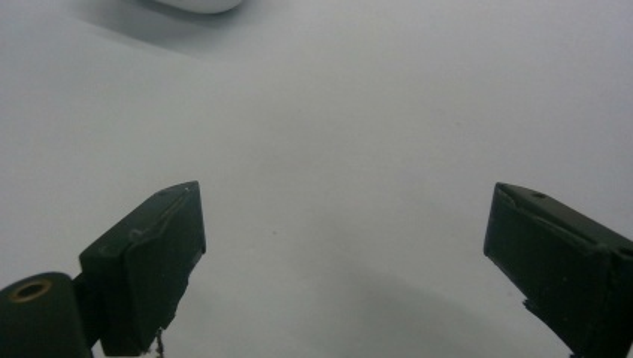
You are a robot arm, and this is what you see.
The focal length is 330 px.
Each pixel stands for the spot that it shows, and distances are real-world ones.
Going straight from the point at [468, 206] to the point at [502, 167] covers 4 cm.
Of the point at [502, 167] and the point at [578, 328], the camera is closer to the point at [578, 328].
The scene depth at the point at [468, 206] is 16 cm.
